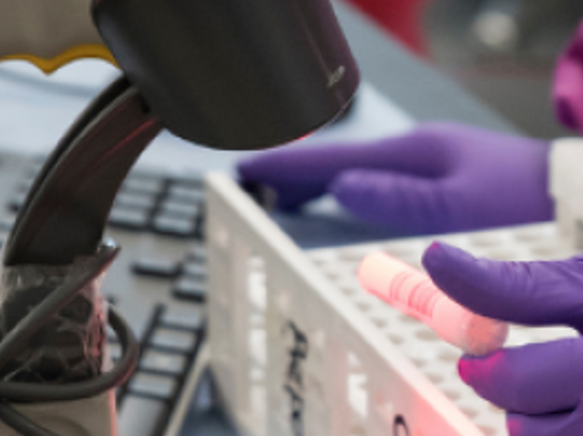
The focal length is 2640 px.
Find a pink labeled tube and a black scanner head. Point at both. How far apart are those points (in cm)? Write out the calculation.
Pink labeled tube: at (431, 304), depth ≈ 85.3 cm
Black scanner head: at (229, 34), depth ≈ 71.9 cm
Offset in the image plane ≈ 8.4 cm
Depth offset = 85.3 - 71.9 = 13.4 cm
Distance = √(offset in the image plane² + depth offset²) = √(8.4² + 13.4²) = 15.8 cm
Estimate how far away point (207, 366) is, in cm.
112.0
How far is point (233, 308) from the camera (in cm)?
108.6
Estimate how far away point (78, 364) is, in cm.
77.9
